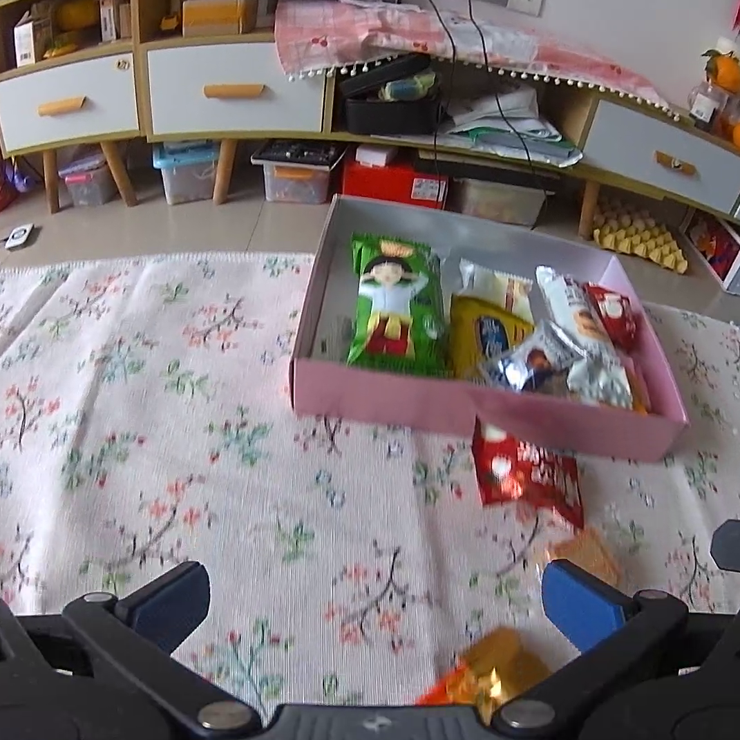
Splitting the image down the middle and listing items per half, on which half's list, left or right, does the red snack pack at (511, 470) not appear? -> left
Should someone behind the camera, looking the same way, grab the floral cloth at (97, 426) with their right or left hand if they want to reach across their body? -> right
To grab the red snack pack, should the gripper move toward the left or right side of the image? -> right
